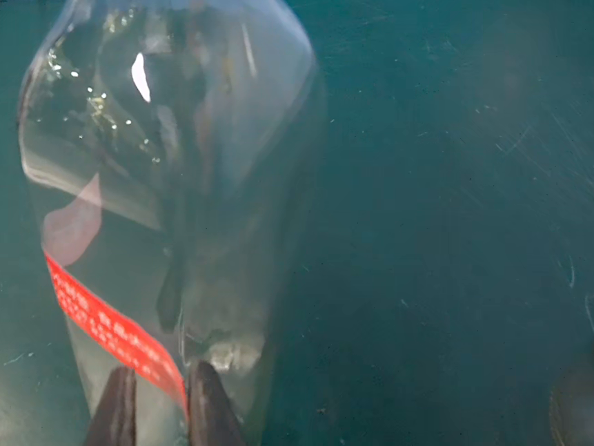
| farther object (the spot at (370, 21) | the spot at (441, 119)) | the spot at (370, 21) |
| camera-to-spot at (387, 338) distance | 283 mm |
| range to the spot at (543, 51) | 474 mm |
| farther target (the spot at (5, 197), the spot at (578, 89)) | the spot at (578, 89) |
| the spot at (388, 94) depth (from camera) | 417 mm |
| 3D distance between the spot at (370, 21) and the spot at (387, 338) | 322 mm |
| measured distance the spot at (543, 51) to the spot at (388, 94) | 152 mm |
